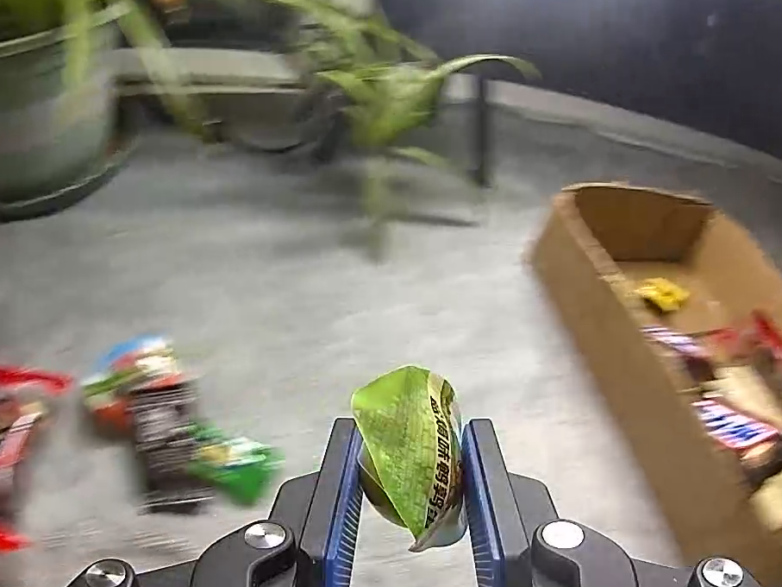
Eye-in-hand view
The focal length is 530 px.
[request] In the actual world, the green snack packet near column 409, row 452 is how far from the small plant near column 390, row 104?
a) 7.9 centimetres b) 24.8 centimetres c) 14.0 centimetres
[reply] b
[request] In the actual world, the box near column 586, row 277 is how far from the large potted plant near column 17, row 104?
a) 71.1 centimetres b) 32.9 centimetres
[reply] b
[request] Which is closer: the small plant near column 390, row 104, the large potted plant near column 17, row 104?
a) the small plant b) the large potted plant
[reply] b
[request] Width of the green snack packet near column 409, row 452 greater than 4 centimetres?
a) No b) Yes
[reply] a
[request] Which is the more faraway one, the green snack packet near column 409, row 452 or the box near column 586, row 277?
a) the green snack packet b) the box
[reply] b
